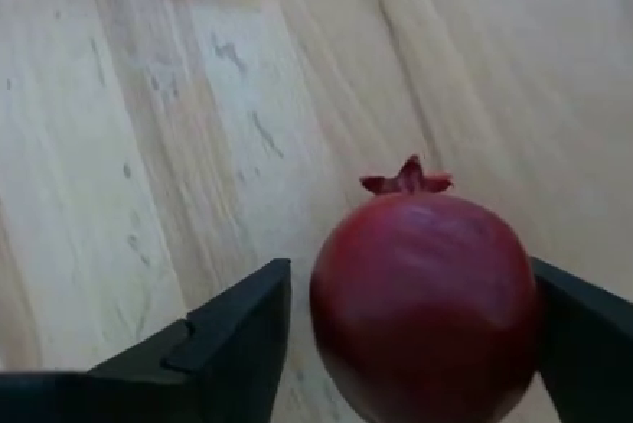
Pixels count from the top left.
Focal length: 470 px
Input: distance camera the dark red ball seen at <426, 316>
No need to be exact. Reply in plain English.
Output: From where the picture was taken, the dark red ball seen at <426, 316> is about 8 cm away.
